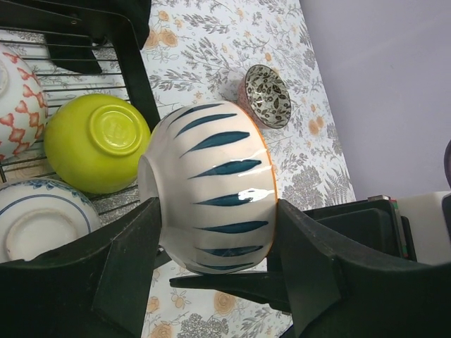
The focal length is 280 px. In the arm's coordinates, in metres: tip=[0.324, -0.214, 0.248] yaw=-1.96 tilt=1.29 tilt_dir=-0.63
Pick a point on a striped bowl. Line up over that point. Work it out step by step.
Striped bowl: pixel (206, 165)
Where the gripper would land: (217, 204)
Error right in the picture ≈ -0.021 m
Error up in the picture ≈ 0.013 m
Picture right, in the arm's axes = (cos(yaw), sin(yaw)) = (cos(-1.96), sin(-1.96)) = (-0.379, -0.925)
Picture up, in the arm's axes = (-sin(yaw), cos(yaw)) = (0.925, -0.379)
Move = error right × picture right + error up × picture up = -0.021 × (-0.379, -0.925) + 0.013 × (0.925, -0.379) = (0.020, 0.014) m
New position = tip + move = (0.324, -0.214) + (0.020, 0.014) = (0.344, -0.200) m
Distance to move = √(0.020² + 0.014²) = 0.024 m
Lined up to begin with (within 0.02 m)? 0.024 ≥ 0.02, so no
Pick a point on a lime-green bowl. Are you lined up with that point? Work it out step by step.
Lime-green bowl: pixel (97, 135)
Where the gripper would land: (217, 204)
Error right in the picture ≈ -0.033 m
Error up in the picture ≈ 0.080 m
Picture right, in the arm's axes = (cos(yaw), sin(yaw)) = (cos(-1.96), sin(-1.96)) = (-0.379, -0.925)
Picture up, in the arm's axes = (-sin(yaw), cos(yaw)) = (0.925, -0.379)
Move = error right × picture right + error up × picture up = -0.033 × (-0.379, -0.925) + 0.080 × (0.925, -0.379) = (0.087, 0.000) m
New position = tip + move = (0.324, -0.214) + (0.087, 0.000) = (0.411, -0.214) m
Distance to move = √(0.087² + 0.000²) = 0.087 m
Lined up (within 0.02 m)? 0.087 ≥ 0.02, so no
